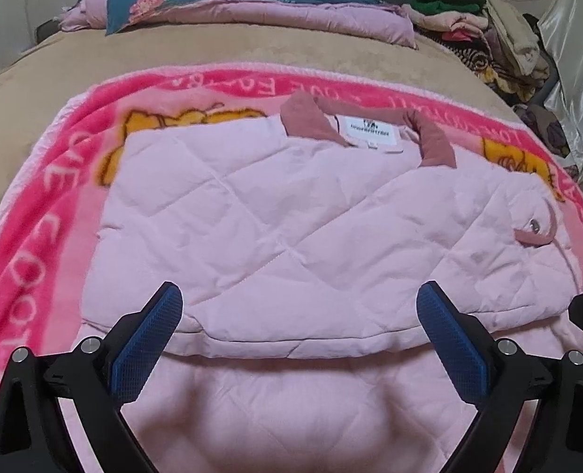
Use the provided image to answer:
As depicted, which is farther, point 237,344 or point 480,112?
point 480,112

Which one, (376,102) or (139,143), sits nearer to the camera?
(139,143)

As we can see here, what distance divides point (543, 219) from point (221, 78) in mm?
496

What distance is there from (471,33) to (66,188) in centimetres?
170.8

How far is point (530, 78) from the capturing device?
1053 millimetres

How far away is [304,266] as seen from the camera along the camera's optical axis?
164mm

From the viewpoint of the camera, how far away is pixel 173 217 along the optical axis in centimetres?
17.4

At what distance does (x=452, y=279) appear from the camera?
0.164m

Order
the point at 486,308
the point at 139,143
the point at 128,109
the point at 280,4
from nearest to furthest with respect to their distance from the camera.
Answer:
1. the point at 486,308
2. the point at 139,143
3. the point at 128,109
4. the point at 280,4

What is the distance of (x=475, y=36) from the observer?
3.295ft

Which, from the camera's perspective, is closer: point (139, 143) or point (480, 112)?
point (139, 143)

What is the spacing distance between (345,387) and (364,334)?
4.4 cm

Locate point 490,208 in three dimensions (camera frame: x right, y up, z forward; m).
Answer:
(0.174, 0.020, 0.208)

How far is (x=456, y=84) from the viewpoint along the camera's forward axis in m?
0.679

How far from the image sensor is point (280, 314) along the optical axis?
0.146m

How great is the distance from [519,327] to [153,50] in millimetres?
878

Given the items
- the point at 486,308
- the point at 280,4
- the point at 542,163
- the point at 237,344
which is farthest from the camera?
the point at 280,4

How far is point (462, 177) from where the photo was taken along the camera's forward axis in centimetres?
22.4

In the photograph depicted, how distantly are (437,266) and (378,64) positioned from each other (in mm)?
704

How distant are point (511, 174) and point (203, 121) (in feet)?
1.376

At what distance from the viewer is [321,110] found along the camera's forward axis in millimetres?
346

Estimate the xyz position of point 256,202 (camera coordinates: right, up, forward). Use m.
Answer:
(-0.023, 0.022, 0.187)

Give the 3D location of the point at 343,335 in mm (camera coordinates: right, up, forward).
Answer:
(27, -52, 142)
